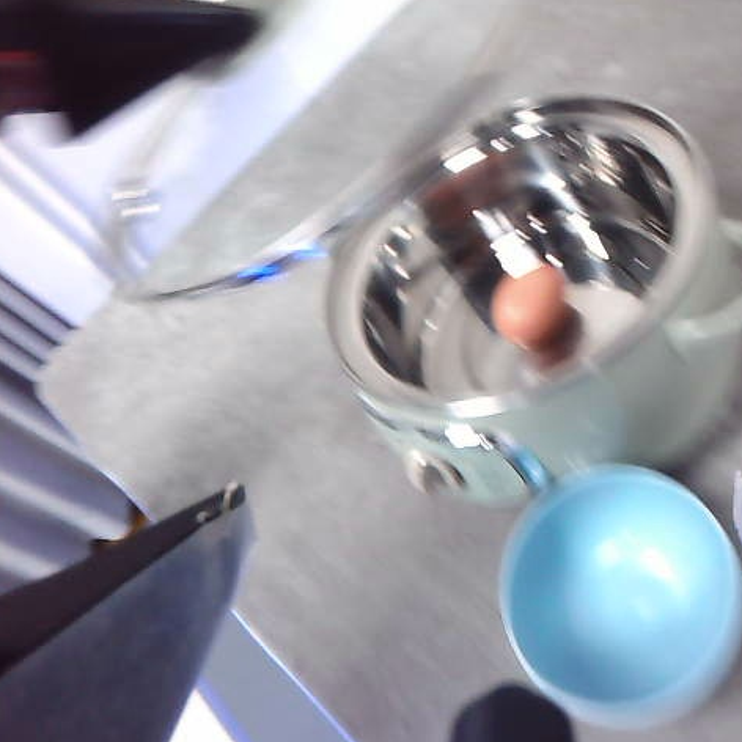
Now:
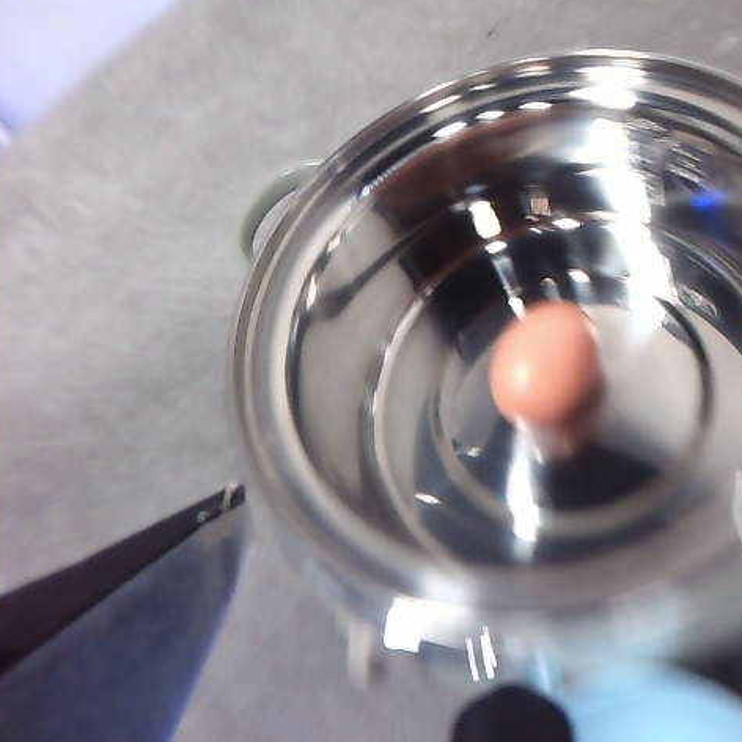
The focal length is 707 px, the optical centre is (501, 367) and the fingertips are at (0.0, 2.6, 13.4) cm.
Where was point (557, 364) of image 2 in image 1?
[537, 301]
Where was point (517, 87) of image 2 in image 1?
[486, 132]
